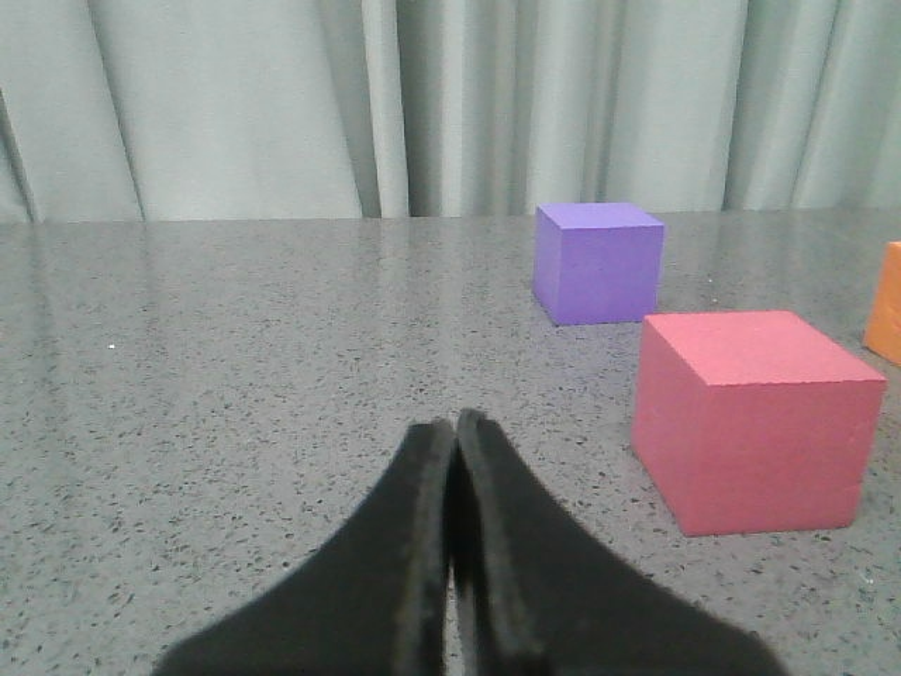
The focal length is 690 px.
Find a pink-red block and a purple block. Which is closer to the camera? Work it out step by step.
Pink-red block: pixel (758, 411), depth: about 22.3 cm
Purple block: pixel (599, 252), depth: about 39.6 cm
Compare the depths: 22.3 < 39.6
Closer: pink-red block
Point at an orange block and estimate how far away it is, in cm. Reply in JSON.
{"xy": [880, 338], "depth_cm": 37.3}
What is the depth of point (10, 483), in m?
0.27
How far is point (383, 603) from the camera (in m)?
0.07
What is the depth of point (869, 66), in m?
0.65
